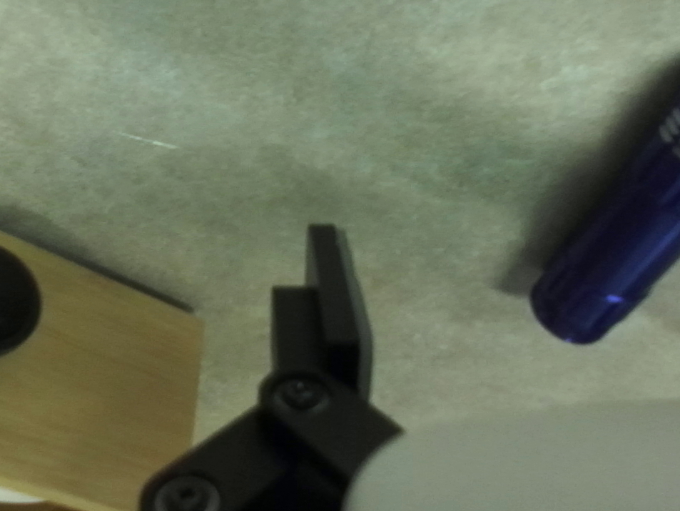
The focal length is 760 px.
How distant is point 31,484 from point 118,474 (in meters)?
0.024

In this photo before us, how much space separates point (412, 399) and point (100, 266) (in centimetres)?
13.4

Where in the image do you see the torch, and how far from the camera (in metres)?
(658, 213), 0.188 metres

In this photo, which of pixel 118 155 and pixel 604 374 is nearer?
pixel 118 155

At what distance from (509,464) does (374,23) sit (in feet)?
0.382

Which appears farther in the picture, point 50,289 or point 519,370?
point 519,370

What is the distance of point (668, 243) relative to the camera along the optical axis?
19.4 centimetres

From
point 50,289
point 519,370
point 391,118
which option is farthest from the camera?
point 519,370

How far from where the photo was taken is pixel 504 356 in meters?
0.279

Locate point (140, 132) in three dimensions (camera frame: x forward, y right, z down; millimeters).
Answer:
(192, -52, -32)

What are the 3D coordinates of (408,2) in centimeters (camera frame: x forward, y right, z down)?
(16.5, 1.4, -5.5)

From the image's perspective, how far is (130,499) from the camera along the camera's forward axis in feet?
0.658

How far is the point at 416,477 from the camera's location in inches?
3.06

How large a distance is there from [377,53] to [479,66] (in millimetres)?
24

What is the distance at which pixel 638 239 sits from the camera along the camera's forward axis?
0.196 metres

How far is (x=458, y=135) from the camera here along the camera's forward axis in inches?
7.73

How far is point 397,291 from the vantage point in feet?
0.816

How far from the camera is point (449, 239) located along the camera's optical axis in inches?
8.97
